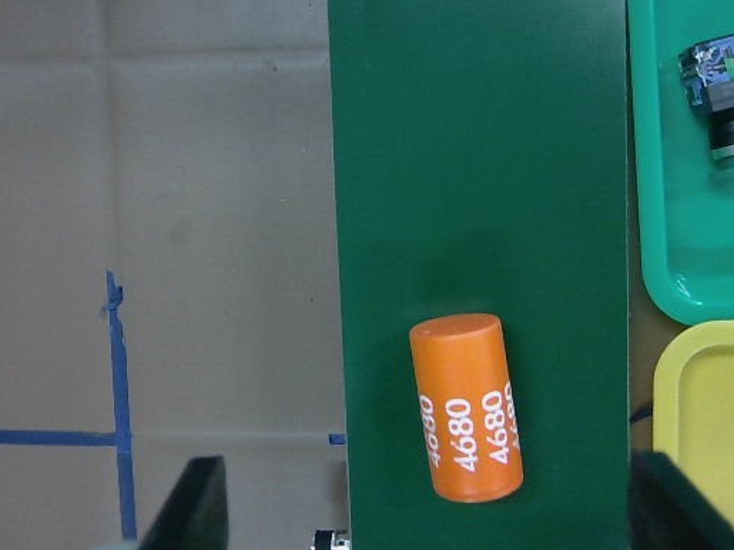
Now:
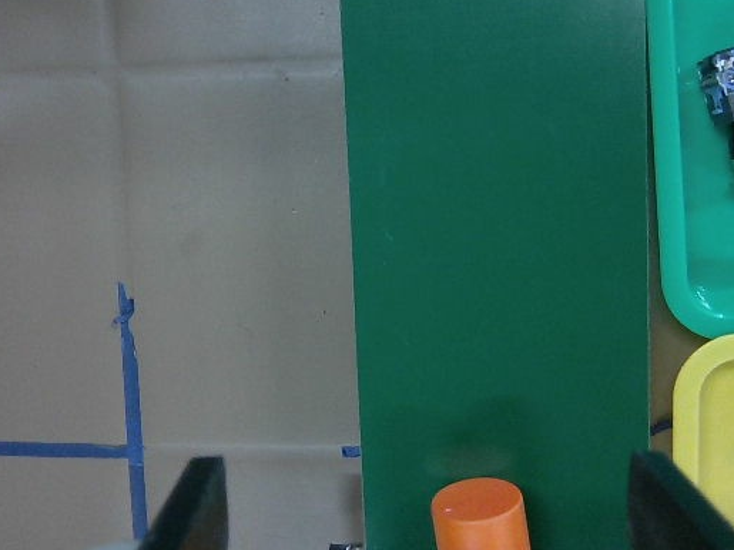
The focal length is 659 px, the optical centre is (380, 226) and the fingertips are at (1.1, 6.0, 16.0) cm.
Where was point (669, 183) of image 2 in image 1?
[649, 171]
